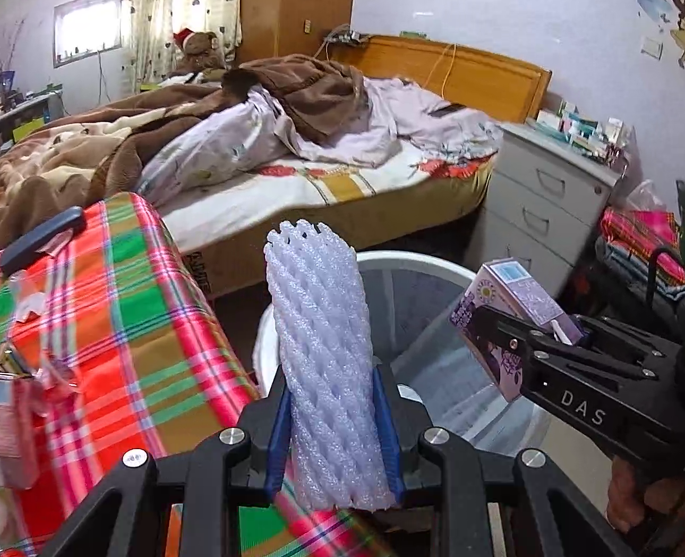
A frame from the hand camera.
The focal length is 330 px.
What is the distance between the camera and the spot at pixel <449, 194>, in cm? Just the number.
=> 89.2
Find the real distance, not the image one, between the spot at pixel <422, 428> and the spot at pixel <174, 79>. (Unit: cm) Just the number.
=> 251.2
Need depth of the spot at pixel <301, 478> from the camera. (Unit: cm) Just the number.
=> 9.0
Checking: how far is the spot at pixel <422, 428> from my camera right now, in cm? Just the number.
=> 8.1
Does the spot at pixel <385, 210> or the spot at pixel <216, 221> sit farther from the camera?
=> spot at pixel <385, 210>
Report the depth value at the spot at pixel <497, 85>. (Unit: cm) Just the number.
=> 107.3
